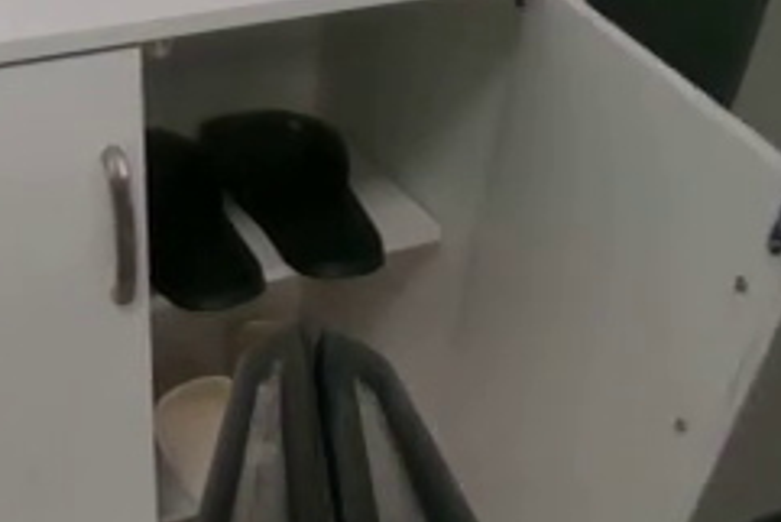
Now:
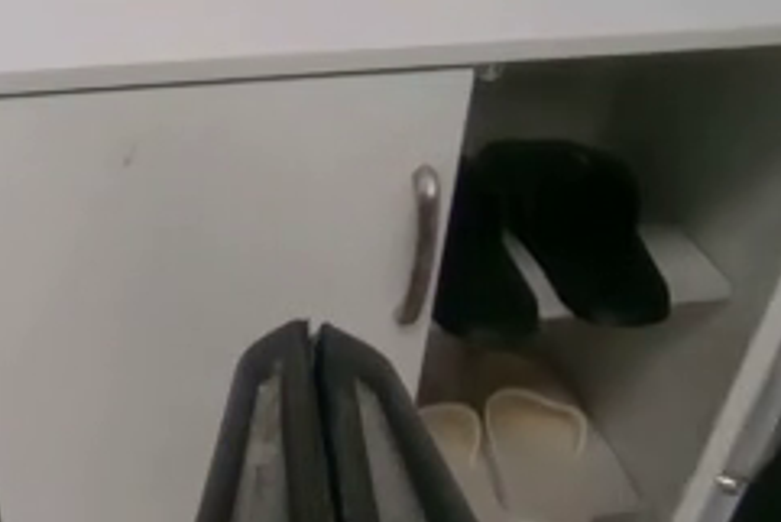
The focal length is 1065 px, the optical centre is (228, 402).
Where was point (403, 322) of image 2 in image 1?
[121, 302]
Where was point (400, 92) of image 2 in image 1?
[70, 77]
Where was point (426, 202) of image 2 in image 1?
[119, 182]
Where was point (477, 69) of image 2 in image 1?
[144, 47]
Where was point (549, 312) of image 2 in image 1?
[274, 275]
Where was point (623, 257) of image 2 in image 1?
[340, 213]
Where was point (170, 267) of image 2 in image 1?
out of view
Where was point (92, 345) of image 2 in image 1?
out of view
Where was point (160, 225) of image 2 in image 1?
out of view
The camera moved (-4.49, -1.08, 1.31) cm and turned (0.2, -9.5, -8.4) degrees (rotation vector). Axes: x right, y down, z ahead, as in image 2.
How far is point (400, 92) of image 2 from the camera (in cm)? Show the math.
Match in image 1: (70, 77)
Lens distortion: small
Without the rotation = (70, 77) rotated by (-0.2, 9.5, 8.4) degrees = (296, 77)
Shift in x = 296 − 400 = -104 px
Pixels from centre = 296 − 228 = 68 px
Depth = (focal length × move right − pixels from centre × move ahead) ÷ shift = (1065 × (-4.49) − 68 × 1.31) ÷ (-104) = (-4781.85 − 89.08) ÷ (-104) = -4870.93 ÷ (-104) = 46.8 cm
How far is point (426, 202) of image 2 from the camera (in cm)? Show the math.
Match in image 1: (119, 182)
Lens distortion: small
Without the rotation = (119, 182) rotated by (-0.2, 9.5, 8.4) degrees = (328, 185)
Shift in x = 328 − 426 = -98 px
Pixels from centre = 328 − 228 = 100 px
Depth = (focal length × move right − pixels from centre × move ahead) ÷ shift = (1065 × (-4.49) − 100 × 1.31) ÷ (-98) = (-4781.85 − 131) ÷ (-98) = -4912.85 ÷ (-98) = 50.1 cm
